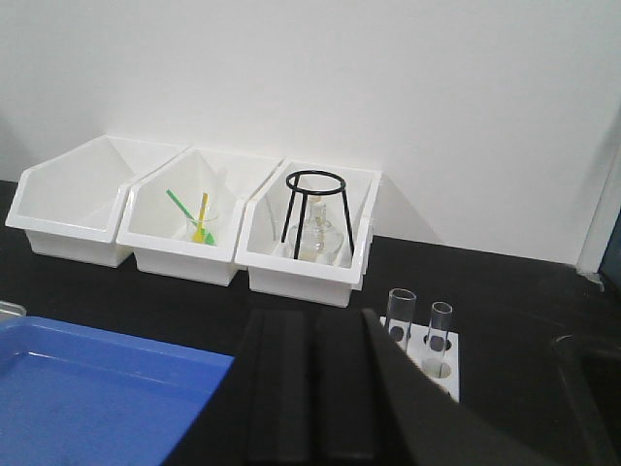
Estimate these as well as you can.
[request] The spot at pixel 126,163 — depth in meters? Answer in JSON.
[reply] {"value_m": 0.821}
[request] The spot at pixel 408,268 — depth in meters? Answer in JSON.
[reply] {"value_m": 0.703}
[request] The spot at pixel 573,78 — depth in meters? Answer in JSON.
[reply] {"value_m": 0.637}
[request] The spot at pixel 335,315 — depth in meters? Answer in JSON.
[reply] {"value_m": 0.108}
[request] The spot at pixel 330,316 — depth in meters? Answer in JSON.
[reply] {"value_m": 0.107}
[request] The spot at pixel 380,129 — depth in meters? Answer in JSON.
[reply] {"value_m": 0.717}
